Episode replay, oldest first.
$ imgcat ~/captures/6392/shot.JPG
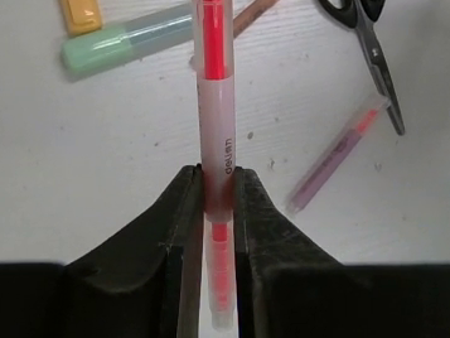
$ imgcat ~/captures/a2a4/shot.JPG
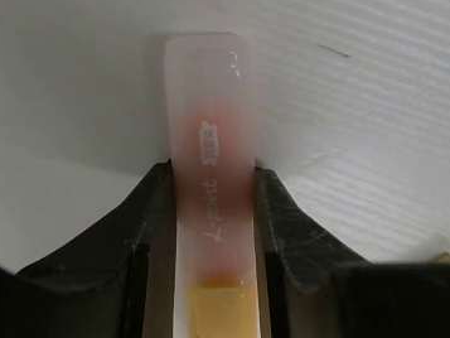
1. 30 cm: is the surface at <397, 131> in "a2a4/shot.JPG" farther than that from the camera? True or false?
false
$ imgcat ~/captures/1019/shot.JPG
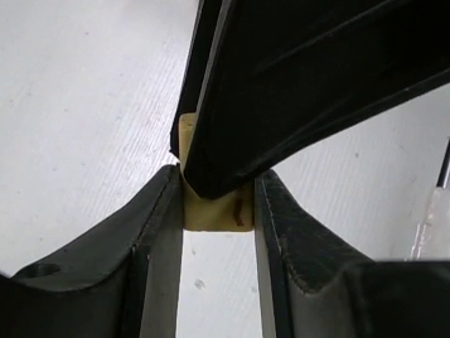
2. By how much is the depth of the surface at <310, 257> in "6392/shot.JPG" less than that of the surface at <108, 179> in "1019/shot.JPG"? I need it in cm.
37.5 cm
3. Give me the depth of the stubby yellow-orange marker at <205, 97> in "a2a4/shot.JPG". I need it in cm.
13.0 cm
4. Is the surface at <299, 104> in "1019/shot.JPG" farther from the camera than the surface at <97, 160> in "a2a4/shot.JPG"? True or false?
false
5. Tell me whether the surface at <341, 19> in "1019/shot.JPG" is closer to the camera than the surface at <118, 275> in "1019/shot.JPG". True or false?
false
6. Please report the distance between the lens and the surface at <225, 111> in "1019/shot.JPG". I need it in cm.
11.8 cm
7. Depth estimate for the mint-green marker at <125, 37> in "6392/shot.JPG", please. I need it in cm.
33.7 cm
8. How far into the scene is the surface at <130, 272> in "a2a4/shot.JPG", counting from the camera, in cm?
8.0 cm
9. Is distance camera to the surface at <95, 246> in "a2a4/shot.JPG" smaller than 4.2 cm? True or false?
false
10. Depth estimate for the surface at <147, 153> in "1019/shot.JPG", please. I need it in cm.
46.2 cm
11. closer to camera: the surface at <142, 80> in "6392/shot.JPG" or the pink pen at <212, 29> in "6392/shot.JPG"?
the pink pen at <212, 29> in "6392/shot.JPG"
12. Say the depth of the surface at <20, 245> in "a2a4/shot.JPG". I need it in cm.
16.8 cm
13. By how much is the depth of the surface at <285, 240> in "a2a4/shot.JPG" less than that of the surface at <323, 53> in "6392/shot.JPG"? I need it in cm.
29.6 cm
